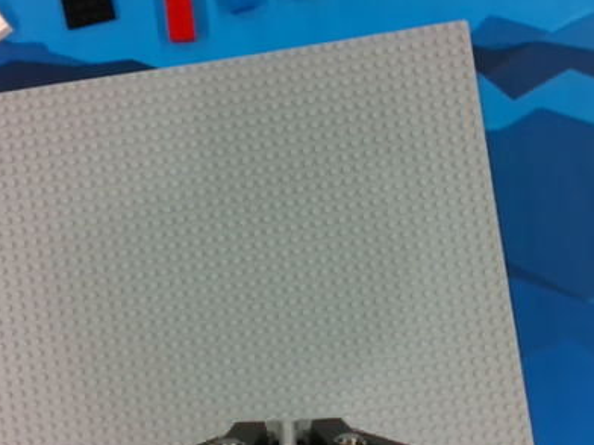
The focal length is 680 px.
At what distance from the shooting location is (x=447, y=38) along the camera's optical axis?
1.480 ft

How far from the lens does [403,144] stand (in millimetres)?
449

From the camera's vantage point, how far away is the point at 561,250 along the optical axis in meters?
0.446

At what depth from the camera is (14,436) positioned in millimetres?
442

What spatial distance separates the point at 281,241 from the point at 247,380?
0.093m

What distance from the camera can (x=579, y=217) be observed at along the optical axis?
0.447 meters

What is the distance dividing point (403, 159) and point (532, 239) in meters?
0.099

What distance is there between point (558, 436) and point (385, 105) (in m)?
0.243

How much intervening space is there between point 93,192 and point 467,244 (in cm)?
24.7

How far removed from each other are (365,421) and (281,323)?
8.4 centimetres

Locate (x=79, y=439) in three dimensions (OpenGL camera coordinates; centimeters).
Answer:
(-14.1, -14.1, -44.1)

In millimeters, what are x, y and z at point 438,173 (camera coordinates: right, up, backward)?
(93, 32, -449)

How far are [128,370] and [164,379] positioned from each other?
0.024 metres

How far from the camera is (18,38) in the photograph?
0.456 metres

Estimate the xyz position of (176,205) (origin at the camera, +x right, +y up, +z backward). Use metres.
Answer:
(-0.079, 0.011, -0.448)

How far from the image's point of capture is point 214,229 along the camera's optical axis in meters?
0.447

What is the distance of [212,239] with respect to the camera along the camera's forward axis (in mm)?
447

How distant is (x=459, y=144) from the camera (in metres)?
0.449
